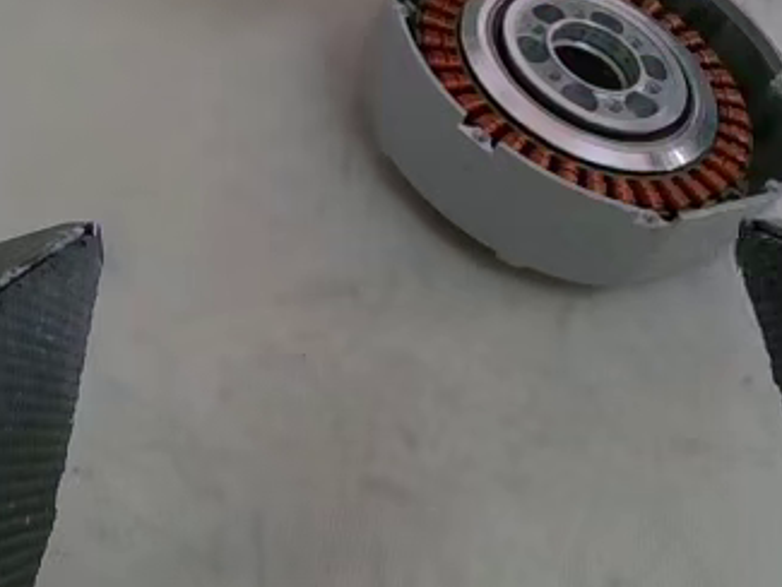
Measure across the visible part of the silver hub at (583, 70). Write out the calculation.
Real size ≈ 6.0 cm
Endpoints: (468, 8), (713, 141)
Size in the image = √((713 - 468)² + (141 - 8)²) = 279 px
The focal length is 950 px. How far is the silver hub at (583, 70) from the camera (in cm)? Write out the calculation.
Distance from the camera = focal length · real size / size in the image = 950 · 6.0 / 279 = 20.4 cm
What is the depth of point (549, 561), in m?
0.158
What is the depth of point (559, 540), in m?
0.161
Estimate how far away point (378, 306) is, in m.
0.183
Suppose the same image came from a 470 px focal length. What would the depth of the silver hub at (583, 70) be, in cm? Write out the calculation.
Distance from the camera = focal length · real size / size in the image = 470 · 6.0 / 279 = 10.1 cm
